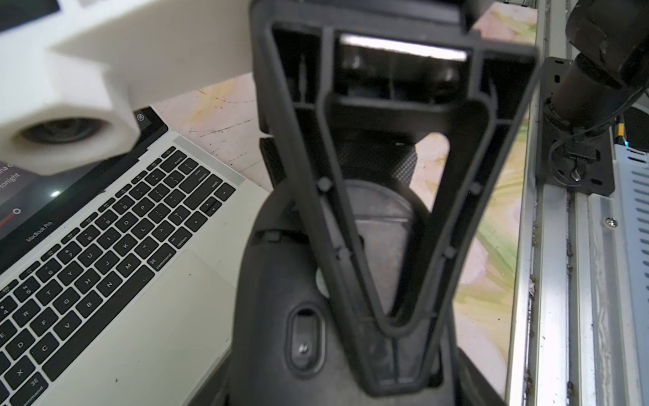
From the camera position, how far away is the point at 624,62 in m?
0.231

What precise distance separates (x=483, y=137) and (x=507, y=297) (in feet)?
0.802

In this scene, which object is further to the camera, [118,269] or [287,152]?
[118,269]

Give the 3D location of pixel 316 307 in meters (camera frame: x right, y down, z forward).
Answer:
(-0.002, 0.024, 0.076)

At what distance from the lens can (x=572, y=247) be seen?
27.4cm

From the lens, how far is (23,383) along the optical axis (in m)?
0.248

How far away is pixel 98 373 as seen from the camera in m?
0.247

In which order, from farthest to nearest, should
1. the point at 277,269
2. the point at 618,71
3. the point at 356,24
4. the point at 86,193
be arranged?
the point at 86,193 → the point at 618,71 → the point at 277,269 → the point at 356,24

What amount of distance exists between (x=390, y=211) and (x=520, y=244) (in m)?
0.261

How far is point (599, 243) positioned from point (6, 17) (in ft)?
1.282

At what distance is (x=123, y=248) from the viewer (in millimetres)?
296

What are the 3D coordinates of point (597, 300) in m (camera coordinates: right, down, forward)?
(0.231, 0.077, 0.248)

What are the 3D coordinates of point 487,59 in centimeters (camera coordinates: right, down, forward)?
(3.5, -2.9, 6.3)

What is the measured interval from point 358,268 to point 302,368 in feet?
0.083

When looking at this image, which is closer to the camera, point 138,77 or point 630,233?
point 138,77

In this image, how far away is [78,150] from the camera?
0.098 metres

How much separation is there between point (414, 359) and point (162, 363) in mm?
241

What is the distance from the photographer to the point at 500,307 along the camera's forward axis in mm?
254

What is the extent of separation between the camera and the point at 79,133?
0.094 meters

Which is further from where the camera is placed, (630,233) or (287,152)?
(630,233)

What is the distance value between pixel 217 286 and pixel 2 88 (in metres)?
0.219

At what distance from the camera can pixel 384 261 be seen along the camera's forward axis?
0.078 metres

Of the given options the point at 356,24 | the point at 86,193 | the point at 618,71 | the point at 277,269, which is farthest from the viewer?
the point at 86,193
